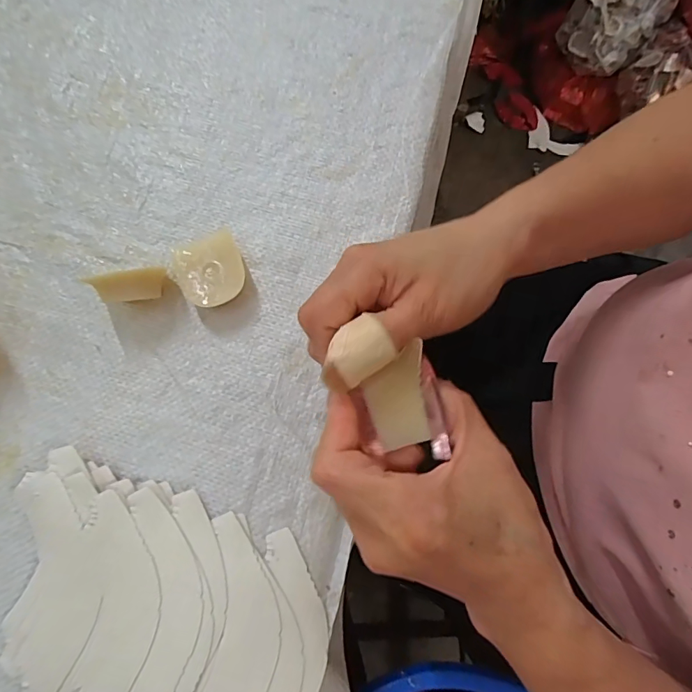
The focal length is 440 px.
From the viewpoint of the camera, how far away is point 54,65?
0.313 meters

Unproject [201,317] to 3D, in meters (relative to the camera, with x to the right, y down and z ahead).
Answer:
(-0.091, -0.018, 0.275)

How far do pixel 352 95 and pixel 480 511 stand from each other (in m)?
0.280

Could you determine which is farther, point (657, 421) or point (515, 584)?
point (657, 421)

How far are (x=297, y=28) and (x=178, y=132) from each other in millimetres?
118

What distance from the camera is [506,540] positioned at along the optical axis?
0.565 ft

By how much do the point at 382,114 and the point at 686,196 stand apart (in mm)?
191

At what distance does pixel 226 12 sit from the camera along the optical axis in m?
0.322

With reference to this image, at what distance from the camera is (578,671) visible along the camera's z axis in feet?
0.578

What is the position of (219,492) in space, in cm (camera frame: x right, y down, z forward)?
(-7.3, 8.5, 25.3)

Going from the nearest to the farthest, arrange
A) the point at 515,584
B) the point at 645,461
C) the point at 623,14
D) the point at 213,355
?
1. the point at 515,584
2. the point at 645,461
3. the point at 213,355
4. the point at 623,14

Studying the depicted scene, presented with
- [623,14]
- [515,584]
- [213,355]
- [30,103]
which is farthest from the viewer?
[623,14]

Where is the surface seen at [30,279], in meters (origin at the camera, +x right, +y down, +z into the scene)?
(-0.203, -0.043, 0.281)

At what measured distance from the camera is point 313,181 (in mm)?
294

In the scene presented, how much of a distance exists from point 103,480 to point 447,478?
195 millimetres

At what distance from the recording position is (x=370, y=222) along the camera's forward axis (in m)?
0.288

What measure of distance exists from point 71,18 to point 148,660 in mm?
426

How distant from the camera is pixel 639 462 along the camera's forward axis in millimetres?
222

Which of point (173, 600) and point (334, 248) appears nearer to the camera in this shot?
point (173, 600)

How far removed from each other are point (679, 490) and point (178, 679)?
26.4 centimetres

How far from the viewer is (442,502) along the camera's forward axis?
163 millimetres

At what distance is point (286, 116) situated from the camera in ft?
1.000

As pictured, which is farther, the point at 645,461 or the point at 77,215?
the point at 77,215
